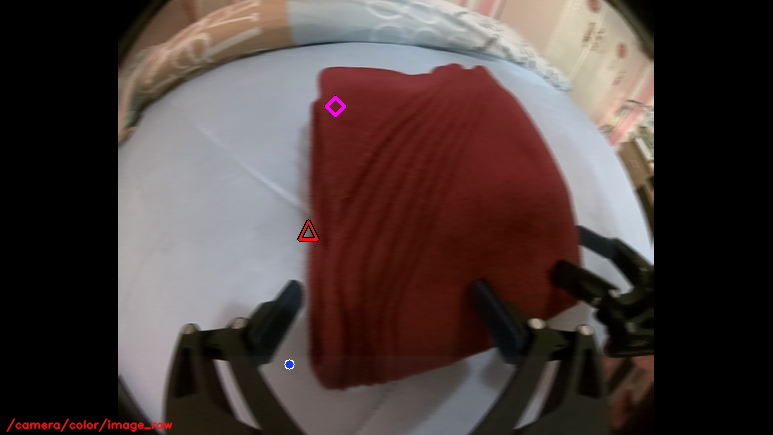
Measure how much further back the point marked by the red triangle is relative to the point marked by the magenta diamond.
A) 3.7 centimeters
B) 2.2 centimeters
B) 2.2 centimeters
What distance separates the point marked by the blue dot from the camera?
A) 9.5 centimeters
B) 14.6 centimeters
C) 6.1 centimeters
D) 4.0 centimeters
A) 9.5 centimeters
